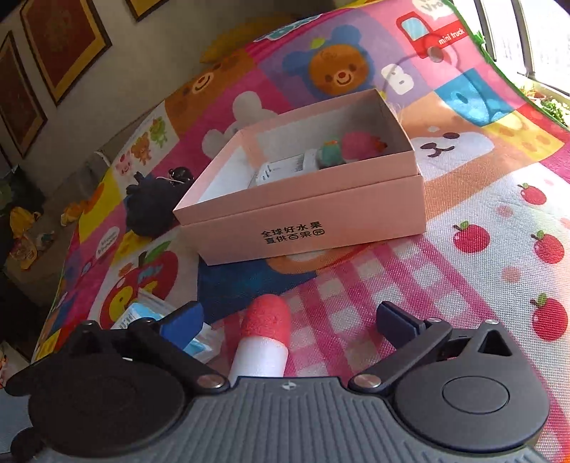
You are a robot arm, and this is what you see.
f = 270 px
What distance is there between the open box at column 306, row 214 and the big play mat at column 481, row 221? A rough figure will do. Spell it out. Answer: one hundred thirty-seven millimetres
depth check: the spot at column 221, row 286 vs the open box at column 306, row 214, which is farther Answer: the spot at column 221, row 286
Of the two, the spot at column 423, row 92 and the big play mat at column 481, row 221, which one is farther back? Answer: the spot at column 423, row 92
How far from the camera would you say the spot at column 487, row 78 is? A rough figure will do. Spell it out. Answer: two hundred seventy millimetres
How far is the spot at column 487, row 78 located from the spot at column 266, row 212? A rough figure will do. Spell it out. Answer: four hundred eleven millimetres
Could you estimate how far the spot at column 78, row 131 is from the camera? A rough figure will do. Spell it out. Answer: one thousand two hundred thirty-two millimetres
Please compare the spot at column 266, row 212 and the spot at column 104, row 257 and say which is nearer to the camera. Answer: the spot at column 266, row 212
